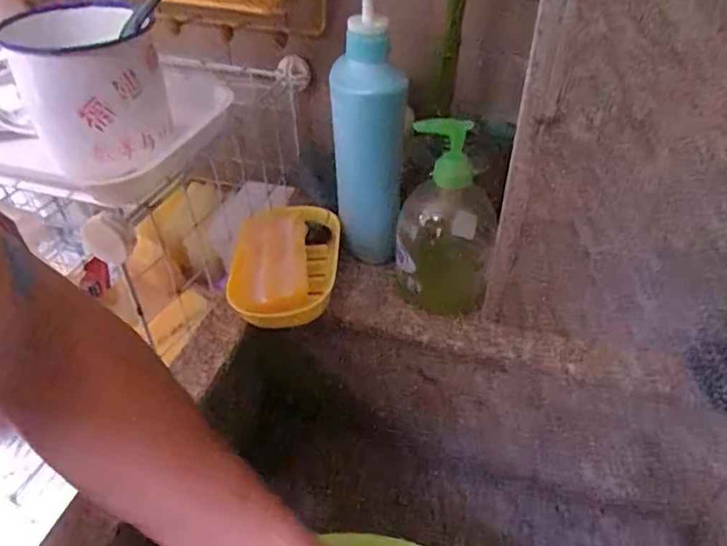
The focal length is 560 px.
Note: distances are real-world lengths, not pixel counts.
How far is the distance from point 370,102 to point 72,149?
228mm

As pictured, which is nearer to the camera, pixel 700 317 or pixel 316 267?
pixel 700 317

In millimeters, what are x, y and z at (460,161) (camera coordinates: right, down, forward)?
(80, -92, 463)

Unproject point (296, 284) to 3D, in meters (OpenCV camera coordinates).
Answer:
(-0.058, 0.009, 0.482)

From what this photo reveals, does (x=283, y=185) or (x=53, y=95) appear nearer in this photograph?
(x=53, y=95)

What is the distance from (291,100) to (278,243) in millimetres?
198

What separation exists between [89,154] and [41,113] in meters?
0.045

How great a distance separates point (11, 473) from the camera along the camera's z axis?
889 millimetres

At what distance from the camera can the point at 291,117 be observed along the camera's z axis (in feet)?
2.087

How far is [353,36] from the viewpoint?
0.448 meters

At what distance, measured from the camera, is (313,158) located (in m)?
0.657

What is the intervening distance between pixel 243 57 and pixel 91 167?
25.8 centimetres

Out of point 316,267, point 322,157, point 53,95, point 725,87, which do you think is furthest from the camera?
point 322,157

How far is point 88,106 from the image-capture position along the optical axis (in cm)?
39.1

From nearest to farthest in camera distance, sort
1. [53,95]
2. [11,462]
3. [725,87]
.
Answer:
[725,87] < [53,95] < [11,462]

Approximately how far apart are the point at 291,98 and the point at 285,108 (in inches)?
0.76

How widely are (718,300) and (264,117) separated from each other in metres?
0.496

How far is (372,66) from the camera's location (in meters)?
0.432

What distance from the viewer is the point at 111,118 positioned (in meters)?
0.401

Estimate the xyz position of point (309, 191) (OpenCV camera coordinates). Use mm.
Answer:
(-66, -99, 686)

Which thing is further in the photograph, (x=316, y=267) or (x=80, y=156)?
(x=316, y=267)

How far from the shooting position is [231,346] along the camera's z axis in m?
0.493

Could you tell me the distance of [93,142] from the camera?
0.412 metres
